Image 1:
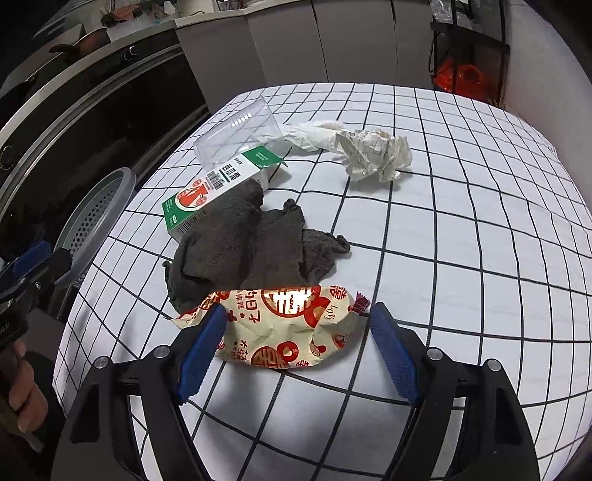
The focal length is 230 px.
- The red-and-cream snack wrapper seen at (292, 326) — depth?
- 10.7 centimeters
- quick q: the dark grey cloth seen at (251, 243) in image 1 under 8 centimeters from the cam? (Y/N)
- N
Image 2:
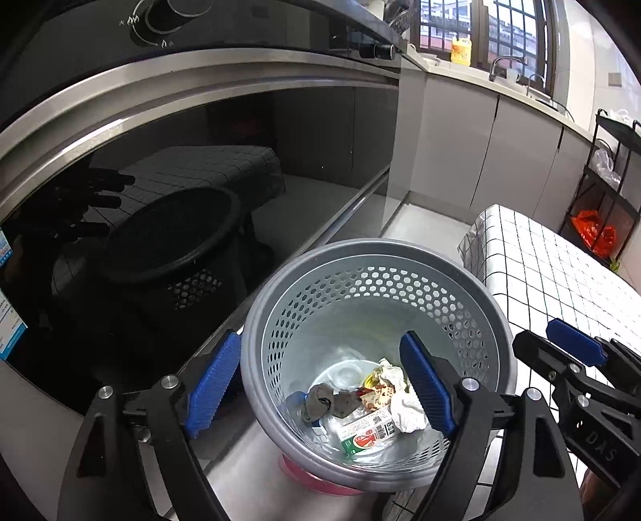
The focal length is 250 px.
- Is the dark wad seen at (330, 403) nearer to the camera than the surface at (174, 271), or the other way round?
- the surface at (174, 271)
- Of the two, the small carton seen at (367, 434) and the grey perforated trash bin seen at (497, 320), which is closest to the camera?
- the grey perforated trash bin
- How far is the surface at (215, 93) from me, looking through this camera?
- 15.8 centimeters
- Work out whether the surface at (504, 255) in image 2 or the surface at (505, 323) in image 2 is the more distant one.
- the surface at (504, 255) in image 2
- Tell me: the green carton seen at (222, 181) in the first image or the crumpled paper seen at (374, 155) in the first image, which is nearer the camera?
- the crumpled paper
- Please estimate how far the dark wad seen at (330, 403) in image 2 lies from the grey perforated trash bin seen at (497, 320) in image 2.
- 25.7 centimeters
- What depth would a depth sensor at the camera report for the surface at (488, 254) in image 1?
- 12.8 centimeters
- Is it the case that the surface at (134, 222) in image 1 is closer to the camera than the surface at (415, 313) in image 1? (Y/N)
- N
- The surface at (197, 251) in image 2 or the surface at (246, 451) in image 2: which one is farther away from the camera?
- the surface at (246, 451) in image 2
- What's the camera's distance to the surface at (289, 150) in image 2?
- 28.6 centimeters
